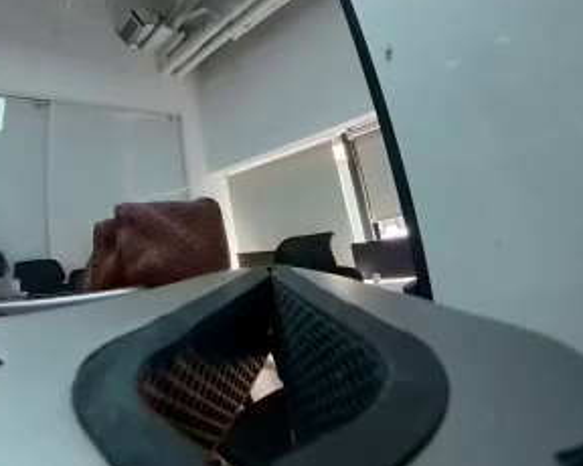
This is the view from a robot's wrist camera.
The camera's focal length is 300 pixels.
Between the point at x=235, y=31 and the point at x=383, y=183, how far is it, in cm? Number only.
163.1
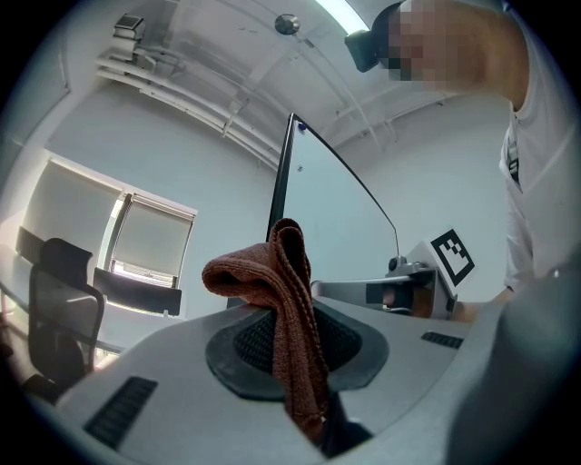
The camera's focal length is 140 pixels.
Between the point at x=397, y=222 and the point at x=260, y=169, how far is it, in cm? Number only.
190.9
